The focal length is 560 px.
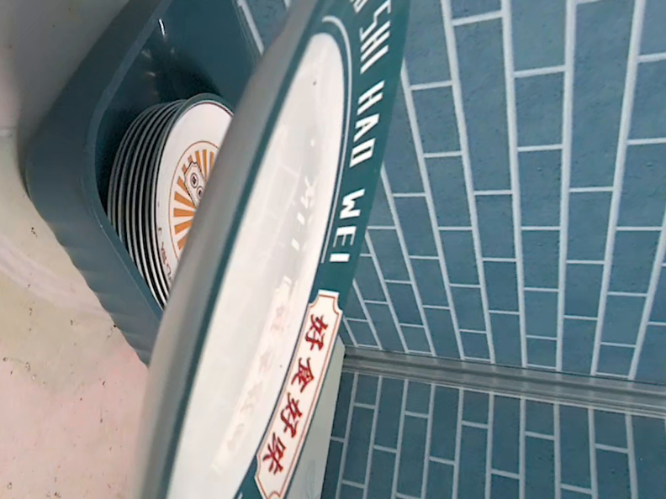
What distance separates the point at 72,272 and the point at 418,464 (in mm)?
775

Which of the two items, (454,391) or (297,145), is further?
(454,391)

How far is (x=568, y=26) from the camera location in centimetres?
53.3

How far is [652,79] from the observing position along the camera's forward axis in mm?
571

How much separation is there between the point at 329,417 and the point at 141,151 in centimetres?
69.3

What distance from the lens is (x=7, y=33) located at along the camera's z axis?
1.005 feet

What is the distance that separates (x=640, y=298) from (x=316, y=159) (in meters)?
0.743

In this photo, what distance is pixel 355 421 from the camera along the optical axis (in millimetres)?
1072

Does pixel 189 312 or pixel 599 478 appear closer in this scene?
pixel 189 312

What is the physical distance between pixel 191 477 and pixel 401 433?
3.096 feet

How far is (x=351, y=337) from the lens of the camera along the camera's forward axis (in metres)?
1.085

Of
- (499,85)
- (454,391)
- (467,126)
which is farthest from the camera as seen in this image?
(454,391)

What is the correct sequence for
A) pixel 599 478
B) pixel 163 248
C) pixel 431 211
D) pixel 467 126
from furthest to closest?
pixel 599 478, pixel 431 211, pixel 467 126, pixel 163 248

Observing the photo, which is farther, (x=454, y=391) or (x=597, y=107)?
(x=454, y=391)

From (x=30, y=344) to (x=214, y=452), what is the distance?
23.7 centimetres

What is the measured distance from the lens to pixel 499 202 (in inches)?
28.66

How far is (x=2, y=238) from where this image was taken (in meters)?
0.308

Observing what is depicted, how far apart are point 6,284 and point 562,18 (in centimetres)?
46.7

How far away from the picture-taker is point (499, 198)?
2.365ft

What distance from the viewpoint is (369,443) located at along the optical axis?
1.048 metres

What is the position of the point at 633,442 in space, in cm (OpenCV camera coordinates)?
(38.5, 24.6, 100.1)

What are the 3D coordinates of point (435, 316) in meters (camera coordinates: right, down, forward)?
(0.135, 0.094, 0.971)

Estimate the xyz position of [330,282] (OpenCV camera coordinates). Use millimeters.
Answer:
(-3, 12, 226)
